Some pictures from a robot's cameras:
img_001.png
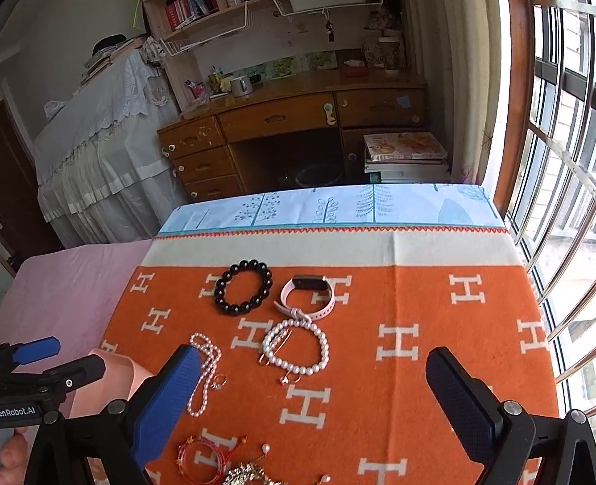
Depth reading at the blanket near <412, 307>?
29.5cm
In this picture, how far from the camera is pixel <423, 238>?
36.7cm
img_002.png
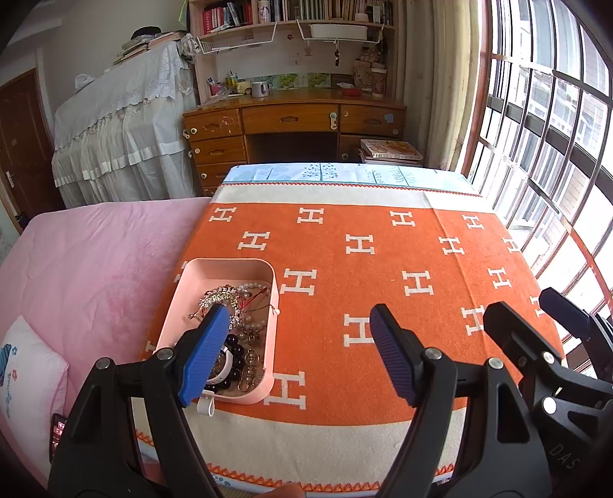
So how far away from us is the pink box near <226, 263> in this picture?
30.8cm
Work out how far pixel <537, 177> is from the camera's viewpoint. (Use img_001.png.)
53.2cm
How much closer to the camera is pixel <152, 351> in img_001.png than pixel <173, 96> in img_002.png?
70.7cm
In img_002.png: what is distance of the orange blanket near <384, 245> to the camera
37.2cm
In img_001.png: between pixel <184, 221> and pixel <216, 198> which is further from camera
Pixel <216, 198>
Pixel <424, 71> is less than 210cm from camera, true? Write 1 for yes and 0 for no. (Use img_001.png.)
1
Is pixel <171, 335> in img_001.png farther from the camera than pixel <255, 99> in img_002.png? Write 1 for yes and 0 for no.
0
